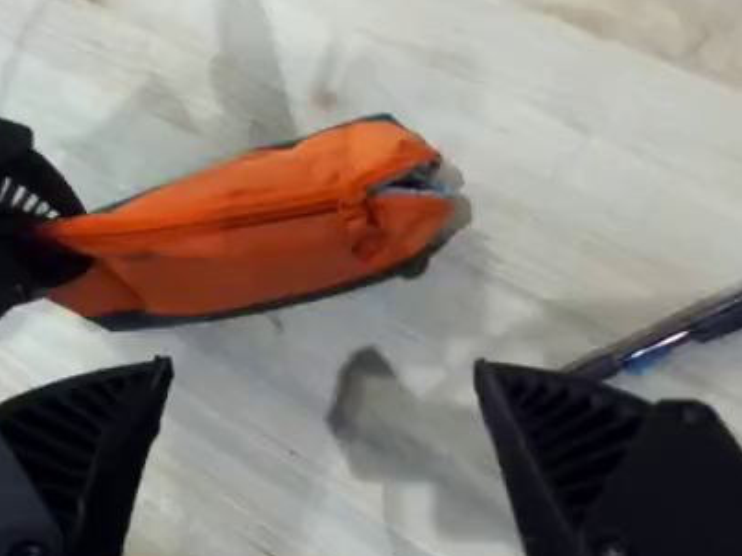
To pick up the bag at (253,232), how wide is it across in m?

The bag at (253,232) is roughly 0.078 m across.

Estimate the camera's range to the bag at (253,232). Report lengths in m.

Along the camera's viewing axis, the bag at (253,232) is 0.307 m out.

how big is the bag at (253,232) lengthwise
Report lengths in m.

The longest measurement of the bag at (253,232) is around 0.199 m.

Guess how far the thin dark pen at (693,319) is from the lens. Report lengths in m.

The distance between the lens and the thin dark pen at (693,319) is 0.324 m.

